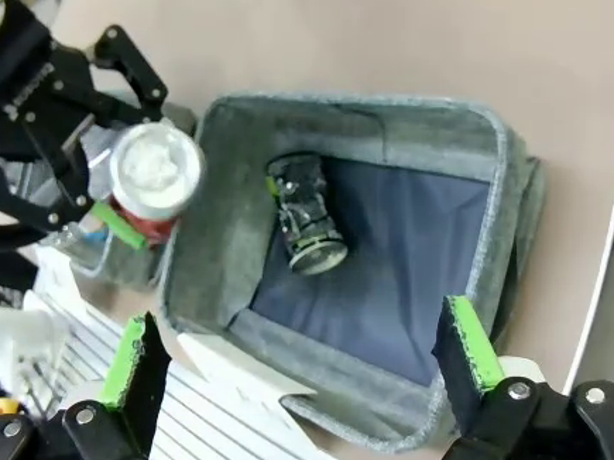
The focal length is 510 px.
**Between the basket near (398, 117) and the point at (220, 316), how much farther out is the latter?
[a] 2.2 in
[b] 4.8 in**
b

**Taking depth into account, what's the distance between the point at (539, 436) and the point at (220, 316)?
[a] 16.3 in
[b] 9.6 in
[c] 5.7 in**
a

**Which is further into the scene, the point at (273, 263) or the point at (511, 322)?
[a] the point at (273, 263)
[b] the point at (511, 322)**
a

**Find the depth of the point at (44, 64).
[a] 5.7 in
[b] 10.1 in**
b

